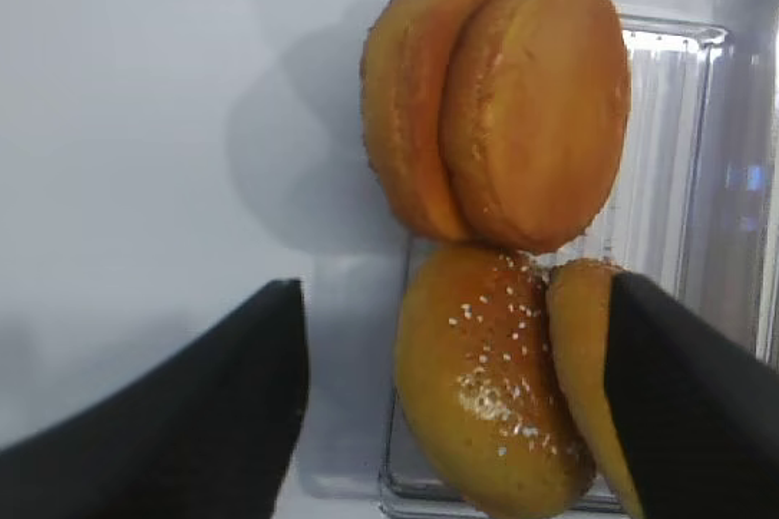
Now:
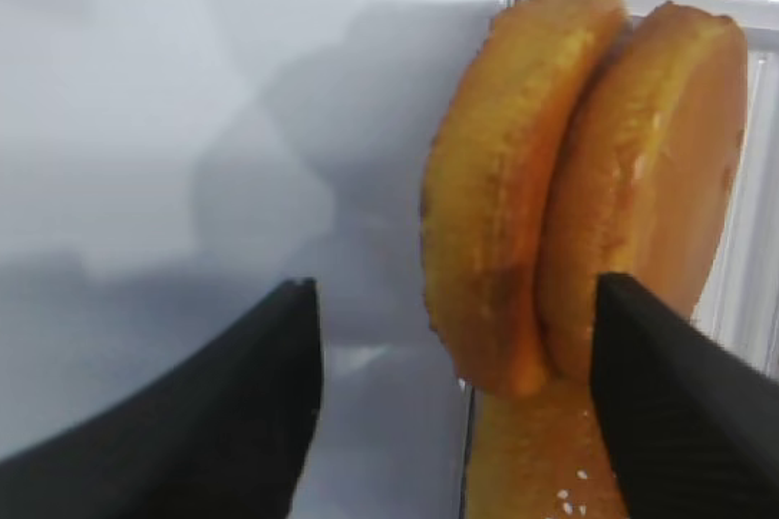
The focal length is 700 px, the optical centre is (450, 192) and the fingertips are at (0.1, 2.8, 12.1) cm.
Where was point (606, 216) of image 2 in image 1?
[480, 77]
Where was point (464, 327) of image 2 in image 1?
[385, 151]
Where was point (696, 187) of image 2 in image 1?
[572, 94]
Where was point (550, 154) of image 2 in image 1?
[447, 42]
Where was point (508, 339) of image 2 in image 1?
[415, 158]
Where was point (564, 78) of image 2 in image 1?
out of view
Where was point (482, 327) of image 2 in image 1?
[397, 149]
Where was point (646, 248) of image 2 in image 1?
[514, 112]
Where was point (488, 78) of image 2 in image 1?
out of view
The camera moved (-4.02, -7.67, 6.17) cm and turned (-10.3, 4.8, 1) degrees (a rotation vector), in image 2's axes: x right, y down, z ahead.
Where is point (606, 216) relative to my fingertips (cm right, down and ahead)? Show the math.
Match in image 1: (480, 77)
Lens distortion: small
With the camera's turn undone = (480, 77) rotated by (10.3, -4.8, -1) degrees = (418, -58)
Disparity in y = -58 - 216 = -274 px
Pixels from centre = -58 - 192 = -250 px
Depth = (focal length * move down - pixels from centre * move ahead) / disparity = (700 * (-7.67) - (-250) * 6.17) / (-274) = (-5369 - (-1542.5)) / (-274) = -3826.5 / (-274) = 14.0 cm
Right of the camera = (x - centre x) * depth / focal length = (606 - 450) * 14.0 / 700 = 3.1 cm
Down from the camera = (y - centre y) * depth / focal length = (216 - 192) * 14.0 / 700 = 0.5 cm
Offset = (right, down, depth) - fingertips = (3.1, 0.5, 14.0) - (0.1, 2.8, 12.1) = (3.0, -2.3, 1.9) cm
Between the fingers? no
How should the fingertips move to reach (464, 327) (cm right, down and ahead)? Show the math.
Match in image 1: (385, 151)
Lens distortion: small
With the camera's turn undone = (385, 151) rotated by (10.3, -4.8, -1) degrees = (321, 22)
Disparity in y = 22 - 327 = -305 px
Pixels from centre = 22 - 192 = -170 px
Depth = (focal length * move down - pixels from centre * move ahead) / disparity = (700 * (-7.67) - (-170) * 6.17) / (-305) = (-5369 - (-1048.9)) / (-305) = -4320.1 / (-305) = 14.2 cm
Right of the camera = (x - centre x) * depth / focal length = (464 - 450) * 14.2 / 700 = 0.3 cm
Down from the camera = (y - centre y) * depth / focal length = (327 - 192) * 14.2 / 700 = 2.7 cm
Offset = (right, down, depth) - fingertips = (0.3, 2.7, 14.2) - (0.1, 2.8, 12.1) = (0.2, -0.1, 2.1) cm
Between the fingers? no
